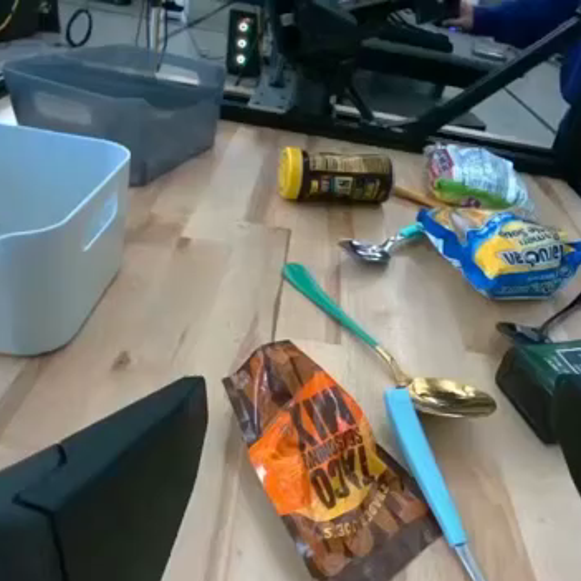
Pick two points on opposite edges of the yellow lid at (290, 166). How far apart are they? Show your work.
Physical size: about 4.8 cm
Edge pixels: (290, 148), (290, 199)
Apparent size = 199 - 148 = 51 px
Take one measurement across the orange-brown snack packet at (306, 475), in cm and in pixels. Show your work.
Physical size: about 5.8 cm
Edge pixels: (268, 496), (373, 439)
Apparent size = sqrt((373 - 268)^2 + (496 - 439)^2) = 119 px
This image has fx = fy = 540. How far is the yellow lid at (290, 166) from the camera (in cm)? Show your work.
Distance = focal length * physical size / apparent size = 540 * 4.8 / 51 = 50.8 cm
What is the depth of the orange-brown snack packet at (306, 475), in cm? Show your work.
Distance = focal length * physical size / apparent size = 540 * 5.8 / 119 = 26.3 cm
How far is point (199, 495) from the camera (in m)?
0.24
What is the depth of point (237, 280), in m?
0.40
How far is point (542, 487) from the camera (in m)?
0.28
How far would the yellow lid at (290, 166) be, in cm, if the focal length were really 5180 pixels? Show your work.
Distance = focal length * physical size / apparent size = 5180 * 4.8 / 51 = 487.5 cm
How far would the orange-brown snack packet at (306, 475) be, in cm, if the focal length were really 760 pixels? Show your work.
Distance = focal length * physical size / apparent size = 760 * 5.8 / 119 = 37.0 cm
